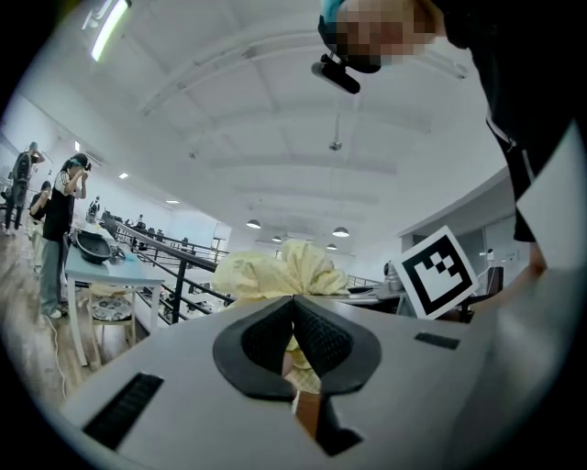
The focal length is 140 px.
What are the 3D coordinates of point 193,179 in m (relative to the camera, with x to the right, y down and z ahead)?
(-2.874, -1.499, 3.324)

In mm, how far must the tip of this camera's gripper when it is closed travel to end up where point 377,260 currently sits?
5059

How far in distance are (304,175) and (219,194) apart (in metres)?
3.030

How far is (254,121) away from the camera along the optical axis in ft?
7.412

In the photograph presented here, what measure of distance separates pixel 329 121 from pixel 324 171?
140.2cm

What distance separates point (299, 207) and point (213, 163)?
343.1 centimetres

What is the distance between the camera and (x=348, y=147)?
258.6 cm

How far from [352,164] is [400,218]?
5.568 ft

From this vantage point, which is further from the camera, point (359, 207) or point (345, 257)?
point (345, 257)

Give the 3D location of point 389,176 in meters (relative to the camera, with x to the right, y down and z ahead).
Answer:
(2.499, -1.429, 3.031)

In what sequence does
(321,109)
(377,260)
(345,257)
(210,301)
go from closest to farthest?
1. (321,109)
2. (377,260)
3. (210,301)
4. (345,257)

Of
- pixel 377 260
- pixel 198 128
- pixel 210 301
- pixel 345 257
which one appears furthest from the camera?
pixel 345 257

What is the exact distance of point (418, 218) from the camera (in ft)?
6.577

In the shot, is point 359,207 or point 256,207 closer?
point 359,207

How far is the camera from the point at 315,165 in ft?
10.818

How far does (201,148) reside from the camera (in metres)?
2.908

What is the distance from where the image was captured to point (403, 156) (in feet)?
7.702

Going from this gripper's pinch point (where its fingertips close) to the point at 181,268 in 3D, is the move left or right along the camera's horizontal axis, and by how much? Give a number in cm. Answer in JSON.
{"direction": "left", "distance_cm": 100.2}

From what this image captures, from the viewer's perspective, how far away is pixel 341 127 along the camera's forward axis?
2149 millimetres

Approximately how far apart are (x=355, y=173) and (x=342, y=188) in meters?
0.716

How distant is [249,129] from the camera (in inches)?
96.92

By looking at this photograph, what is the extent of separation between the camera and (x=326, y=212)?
17.679 feet

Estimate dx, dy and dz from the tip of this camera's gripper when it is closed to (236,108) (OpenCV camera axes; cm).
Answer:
(-106.4, -233.4, 183.7)

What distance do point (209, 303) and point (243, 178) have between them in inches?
219.21

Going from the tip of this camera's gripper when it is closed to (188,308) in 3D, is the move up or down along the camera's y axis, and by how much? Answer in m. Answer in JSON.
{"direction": "down", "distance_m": 2.680}

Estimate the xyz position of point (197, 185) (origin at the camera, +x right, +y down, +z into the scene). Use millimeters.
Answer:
(-2856, -1369, 3544)

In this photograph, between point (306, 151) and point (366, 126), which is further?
point (306, 151)
